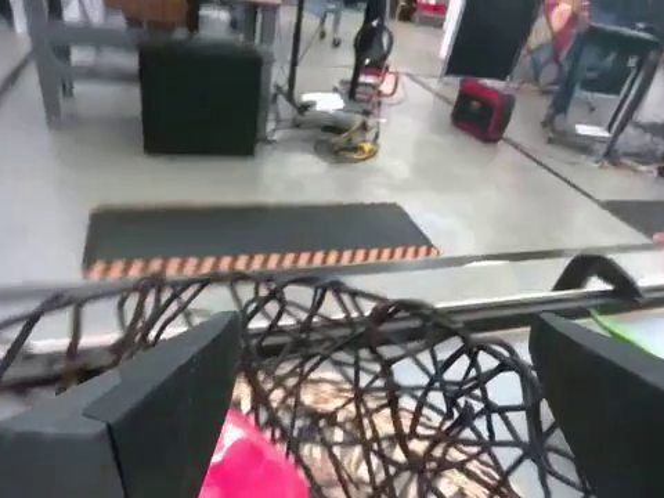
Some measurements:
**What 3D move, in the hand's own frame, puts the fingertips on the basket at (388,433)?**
0.5 inches to the right, then 4.9 inches down, then 4.1 inches forward

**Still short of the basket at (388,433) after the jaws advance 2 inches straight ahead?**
Yes

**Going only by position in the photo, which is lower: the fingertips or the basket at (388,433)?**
The basket at (388,433)

